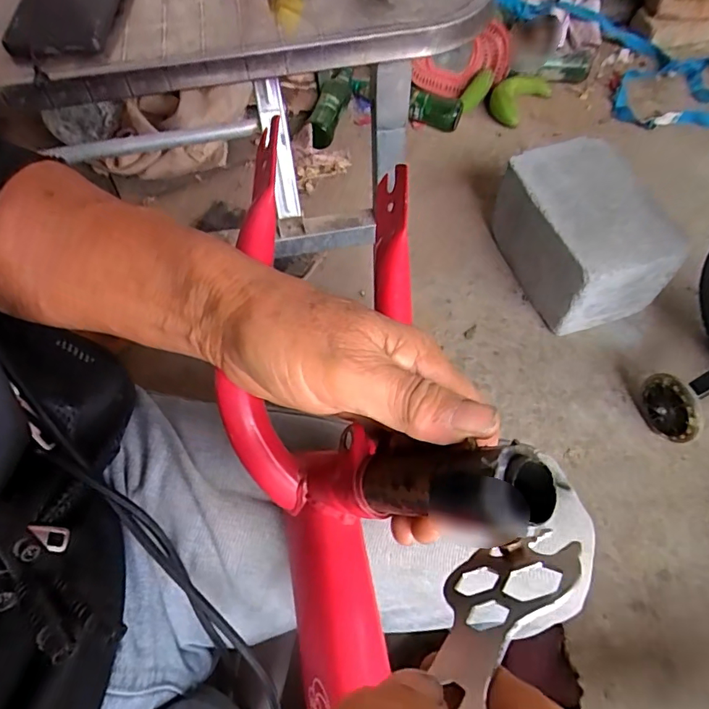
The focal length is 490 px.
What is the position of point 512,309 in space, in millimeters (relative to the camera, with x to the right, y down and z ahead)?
(299, -86, 922)

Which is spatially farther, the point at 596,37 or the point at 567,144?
the point at 596,37

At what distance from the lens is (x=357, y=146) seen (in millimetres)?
1109

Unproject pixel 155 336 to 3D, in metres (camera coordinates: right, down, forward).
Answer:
(-0.101, -0.009, 0.249)

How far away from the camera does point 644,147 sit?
1103mm

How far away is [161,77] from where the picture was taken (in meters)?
0.379

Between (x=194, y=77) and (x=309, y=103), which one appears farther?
(x=309, y=103)

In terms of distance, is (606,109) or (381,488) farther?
(606,109)

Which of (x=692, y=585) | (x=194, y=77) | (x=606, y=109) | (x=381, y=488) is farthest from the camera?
(x=606, y=109)

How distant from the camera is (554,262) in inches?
31.33

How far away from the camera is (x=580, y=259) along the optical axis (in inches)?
29.05

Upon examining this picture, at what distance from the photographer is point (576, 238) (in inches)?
29.78

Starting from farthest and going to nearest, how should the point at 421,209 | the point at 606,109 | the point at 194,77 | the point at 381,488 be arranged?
the point at 606,109 > the point at 421,209 > the point at 194,77 > the point at 381,488

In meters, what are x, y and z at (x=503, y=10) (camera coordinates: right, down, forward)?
(0.317, -0.732, 1.040)

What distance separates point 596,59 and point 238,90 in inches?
33.74

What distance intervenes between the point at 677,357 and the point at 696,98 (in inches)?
28.11

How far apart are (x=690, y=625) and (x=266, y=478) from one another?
0.710 metres

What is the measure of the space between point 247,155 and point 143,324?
96.7cm

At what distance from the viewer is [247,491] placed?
323 mm

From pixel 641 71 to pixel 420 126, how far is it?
1.813 feet

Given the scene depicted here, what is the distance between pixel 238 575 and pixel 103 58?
395 millimetres

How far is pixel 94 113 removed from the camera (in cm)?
107.6

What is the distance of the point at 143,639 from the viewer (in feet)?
0.956
